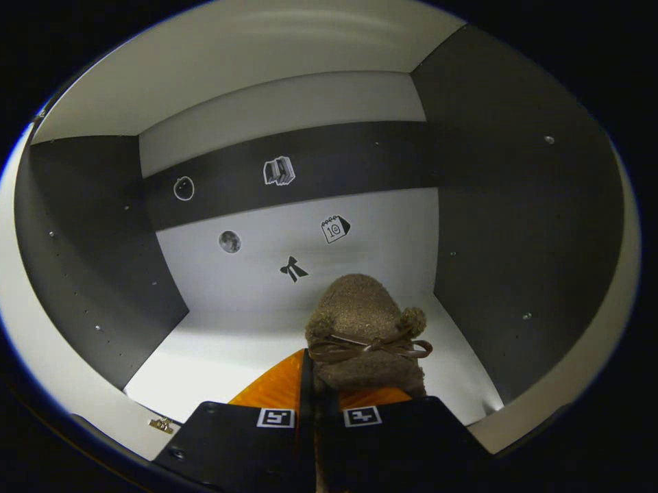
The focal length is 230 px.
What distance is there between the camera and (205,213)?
32.2 centimetres

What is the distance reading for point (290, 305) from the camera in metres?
0.38

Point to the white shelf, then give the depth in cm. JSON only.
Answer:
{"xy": [203, 355], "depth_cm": 26.2}

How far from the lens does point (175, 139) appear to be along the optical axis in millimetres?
272

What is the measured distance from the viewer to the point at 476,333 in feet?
0.69

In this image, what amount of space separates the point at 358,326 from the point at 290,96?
0.35 metres

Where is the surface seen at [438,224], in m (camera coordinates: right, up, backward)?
(0.178, 0.042, -0.324)

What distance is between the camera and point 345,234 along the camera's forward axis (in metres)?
0.34

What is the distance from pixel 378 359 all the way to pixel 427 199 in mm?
295

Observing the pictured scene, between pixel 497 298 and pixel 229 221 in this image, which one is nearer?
pixel 497 298

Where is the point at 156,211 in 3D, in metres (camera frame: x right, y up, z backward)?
(-0.320, 0.077, -0.314)

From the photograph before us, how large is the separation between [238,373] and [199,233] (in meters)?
0.27

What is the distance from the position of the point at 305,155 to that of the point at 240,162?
0.334 feet

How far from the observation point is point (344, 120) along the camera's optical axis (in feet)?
0.91

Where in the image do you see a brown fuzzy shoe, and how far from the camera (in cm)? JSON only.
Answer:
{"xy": [364, 322], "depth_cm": 13.2}

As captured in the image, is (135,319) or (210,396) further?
(135,319)

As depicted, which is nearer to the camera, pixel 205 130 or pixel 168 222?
pixel 205 130

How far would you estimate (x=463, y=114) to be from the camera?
167 mm

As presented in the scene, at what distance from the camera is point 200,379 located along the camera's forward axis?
0.21m
